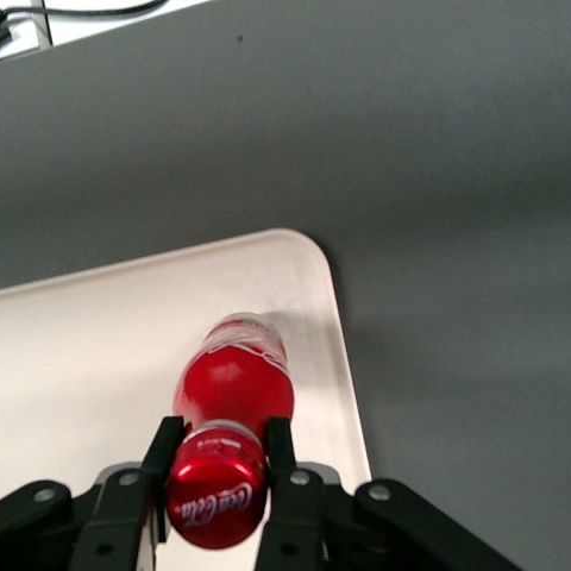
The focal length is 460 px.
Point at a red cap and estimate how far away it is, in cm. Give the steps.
Pixel: (217, 478)
Edge pixels: (216, 421), (216, 548)
Apparent size = 548 - 421 = 127 px
Real size: about 3.3 cm
Depth = focal length * real size / apparent size = 460 * 3.3 / 127 = 12.0 cm
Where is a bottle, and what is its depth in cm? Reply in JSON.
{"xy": [233, 386], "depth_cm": 17.1}
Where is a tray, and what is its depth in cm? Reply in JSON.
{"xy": [2, 389], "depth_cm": 34.9}
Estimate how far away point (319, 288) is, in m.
0.32
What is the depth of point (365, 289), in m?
0.32
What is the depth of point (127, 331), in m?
0.34
